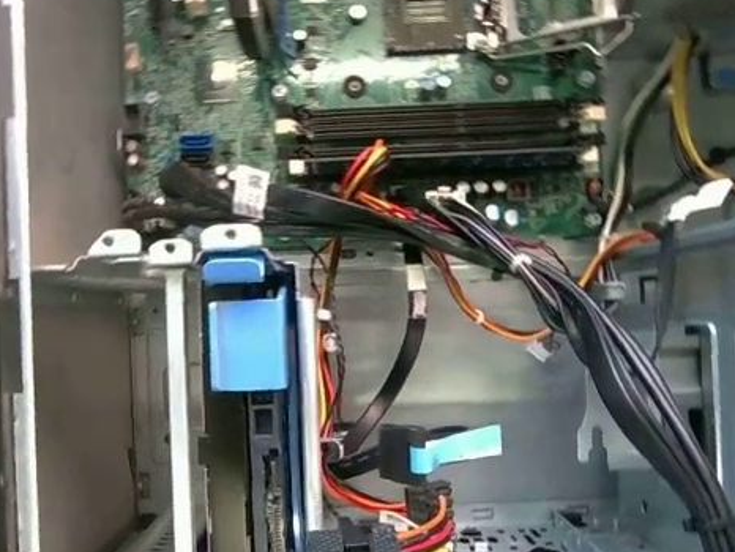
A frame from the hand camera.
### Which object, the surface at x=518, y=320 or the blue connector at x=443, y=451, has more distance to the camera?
surface at x=518, y=320

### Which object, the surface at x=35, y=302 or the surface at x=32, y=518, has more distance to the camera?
surface at x=35, y=302

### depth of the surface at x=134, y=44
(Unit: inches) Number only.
12.7

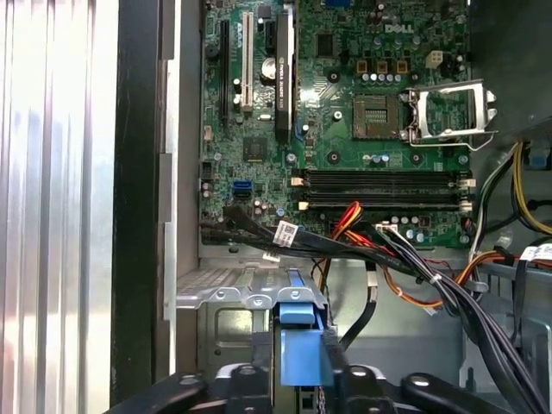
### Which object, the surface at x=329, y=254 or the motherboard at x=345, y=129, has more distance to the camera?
motherboard at x=345, y=129

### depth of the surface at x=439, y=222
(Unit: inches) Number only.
12.2

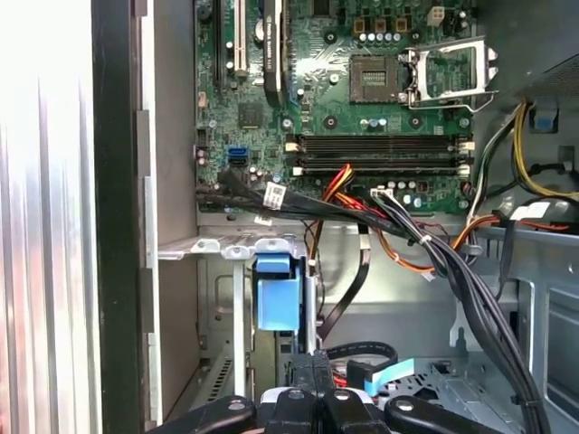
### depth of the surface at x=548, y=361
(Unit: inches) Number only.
10.1

